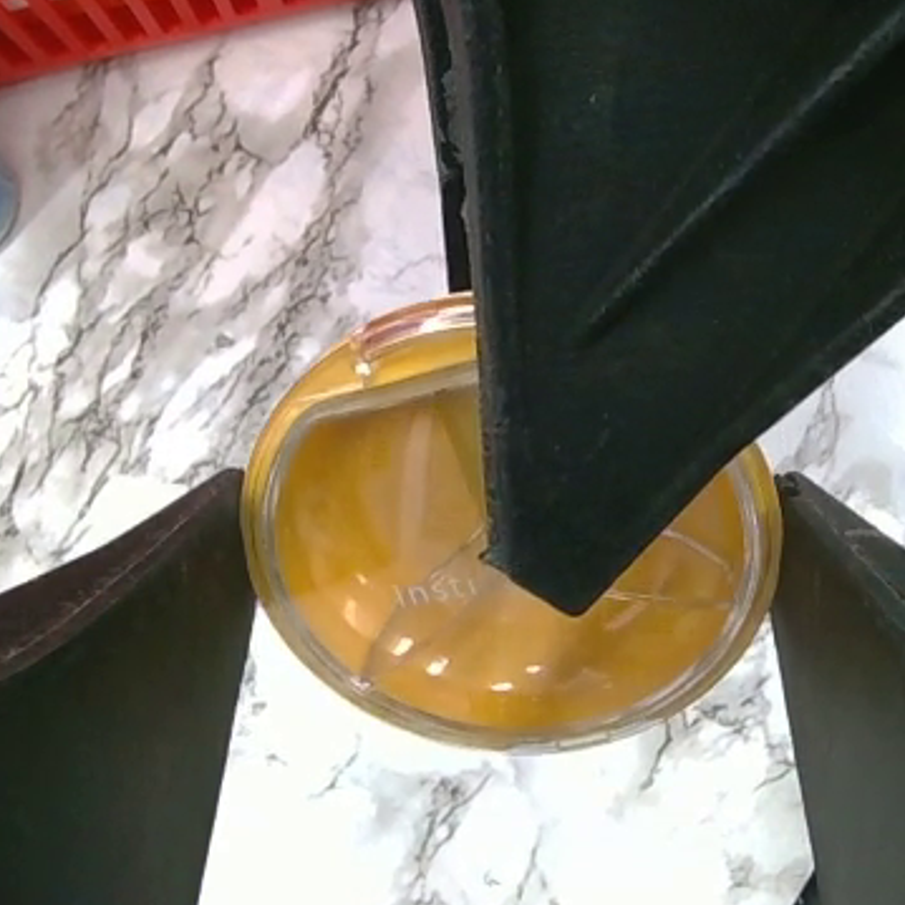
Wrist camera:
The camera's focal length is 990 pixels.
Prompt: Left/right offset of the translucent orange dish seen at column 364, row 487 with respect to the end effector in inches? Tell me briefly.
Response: Close to 0.8 in to the left.

